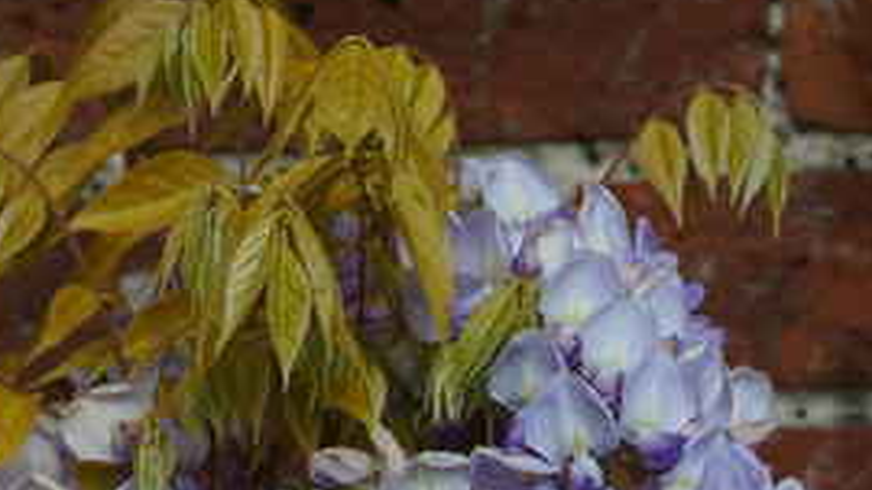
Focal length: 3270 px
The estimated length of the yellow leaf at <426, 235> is 6 cm.
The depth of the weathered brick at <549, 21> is 121 cm.
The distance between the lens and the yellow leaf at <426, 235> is 95 cm.
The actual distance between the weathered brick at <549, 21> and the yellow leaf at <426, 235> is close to 29 cm.
